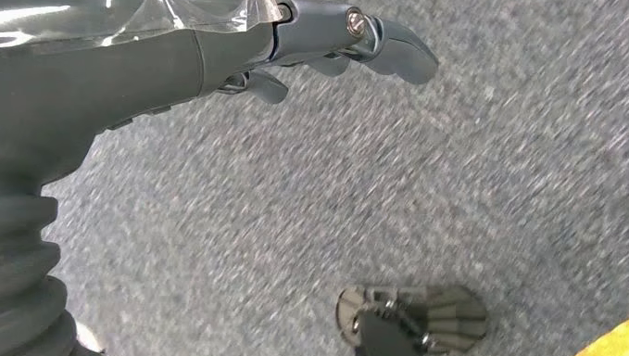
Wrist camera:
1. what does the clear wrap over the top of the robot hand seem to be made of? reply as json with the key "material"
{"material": "plastic"}
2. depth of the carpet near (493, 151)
0.422 meters
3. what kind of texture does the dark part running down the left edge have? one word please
ribbed
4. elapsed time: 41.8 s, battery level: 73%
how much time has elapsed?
41.8 seconds
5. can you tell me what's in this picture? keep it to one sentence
a dark grey robot hand partly covered in clear film reaches out over a speckled grey floor, with a dark ridged object at the bottom and a bit of yellow in the lower right corner.
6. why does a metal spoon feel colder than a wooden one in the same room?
metal conducts heat away from your hand faster than wood does.
